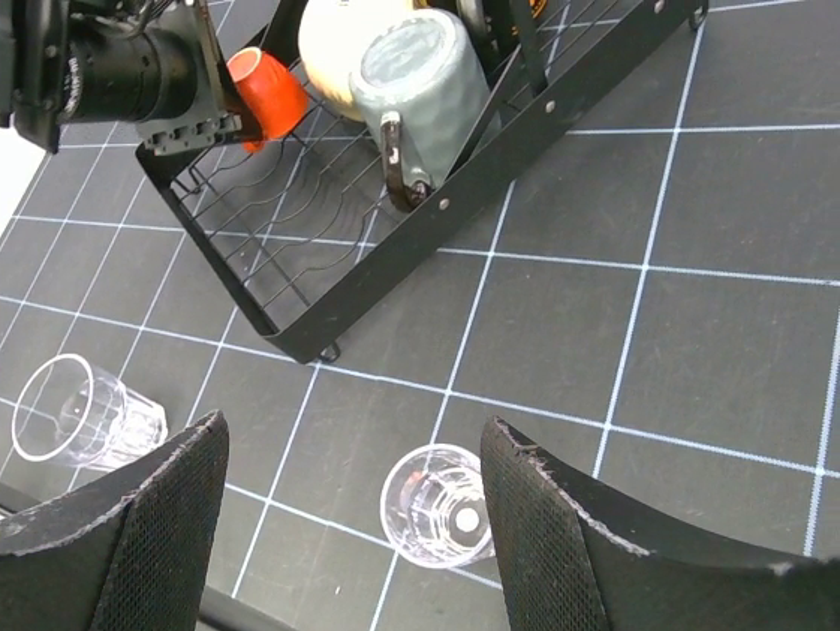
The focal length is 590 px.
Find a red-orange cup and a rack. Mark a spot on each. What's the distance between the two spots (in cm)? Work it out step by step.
Red-orange cup: at (276, 98), depth ≈ 47.9 cm
Rack: at (295, 225), depth ≈ 52.0 cm
Offset in the image plane ≈ 9.7 cm
Depth offset = 52.0 − 47.9 = 4.1 cm
Straight-line distance = √(offset in the image plane² + depth offset²) = √(9.7² + 4.1²) = 10.5 cm
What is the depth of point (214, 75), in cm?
39.4
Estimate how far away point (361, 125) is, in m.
0.531
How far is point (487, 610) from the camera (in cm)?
34.0
